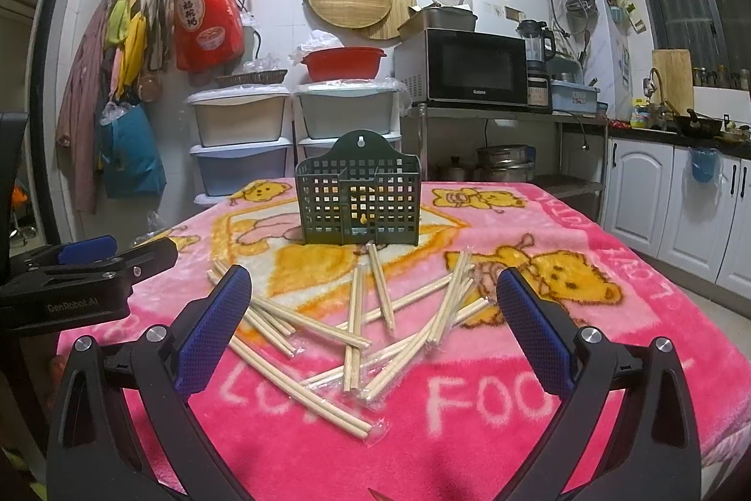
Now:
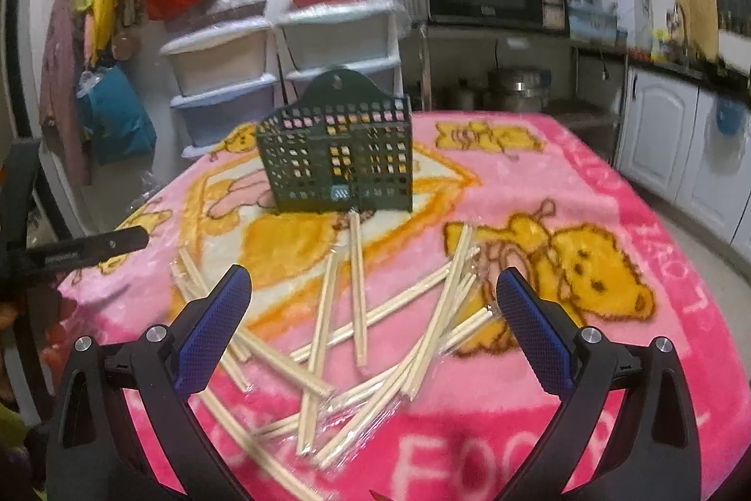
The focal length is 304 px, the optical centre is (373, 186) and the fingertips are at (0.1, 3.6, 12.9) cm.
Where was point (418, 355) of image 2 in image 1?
[436, 321]
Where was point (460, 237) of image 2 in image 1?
[458, 258]
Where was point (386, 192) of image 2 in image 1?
[397, 229]
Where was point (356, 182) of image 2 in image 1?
[372, 222]
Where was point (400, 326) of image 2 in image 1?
[417, 311]
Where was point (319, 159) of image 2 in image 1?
[345, 200]
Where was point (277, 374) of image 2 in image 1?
[320, 341]
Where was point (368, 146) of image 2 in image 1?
[383, 194]
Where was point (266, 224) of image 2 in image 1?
[294, 250]
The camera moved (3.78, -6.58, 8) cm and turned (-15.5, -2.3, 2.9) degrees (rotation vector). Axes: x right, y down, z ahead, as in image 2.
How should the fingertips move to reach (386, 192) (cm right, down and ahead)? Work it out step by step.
Same point in image 1: (397, 229)
Lens distortion: small
With the camera's turn undone = (397, 229) rotated by (15.5, 2.3, -2.9) degrees = (409, 145)
Disparity in y = 145 - 192 = -47 px
Pixels from centre = 145 - 186 = -41 px
Depth = (focal length * move down - pixels from centre * move ahead) / disparity = (304 * (-6.58) - (-41) * 8) / (-47) = (-2000.32 - (-328)) / (-47) = -1672.32 / (-47) = 35.6 cm
Right of the camera = (x - centre x) * depth / focal length = (386 - 373) * 35.6 / 304 = 1.5 cm
Down from the camera = (y - centre y) * depth / focal length = (192 - 186) * 35.6 / 304 = 0.7 cm
From the fingertips = (right, down, depth) - fingertips = (1.5, 0.7, 35.6) - (0.1, 3.6, 12.9) = (1.4, -2.9, 22.7) cm
If I closed now, would that point be between the fingertips? no
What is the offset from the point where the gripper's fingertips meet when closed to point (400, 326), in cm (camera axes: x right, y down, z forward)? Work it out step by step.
Same point in image 1: (417, 311)
Lens distortion: small
With the camera's turn undone = (417, 311) rotated by (15.5, 2.3, -2.9) degrees = (430, 221)
Disparity in y = 221 - 326 = -105 px
Pixels from centre = 221 - 186 = 35 px
Depth = (focal length * move down - pixels from centre * move ahead) / disparity = (304 * (-6.58) - 35 * 8) / (-105) = (-2000.32 - 280) / (-105) = -2280.32 / (-105) = 21.7 cm
Right of the camera ~ 2.0 cm
Down from the camera ~ 10.9 cm
From the fingertips = (right, down, depth) - fingertips = (2.0, 10.9, 21.7) - (0.1, 3.6, 12.9) = (1.9, 7.3, 8.8) cm
If I closed now, would that point be between the fingertips? no
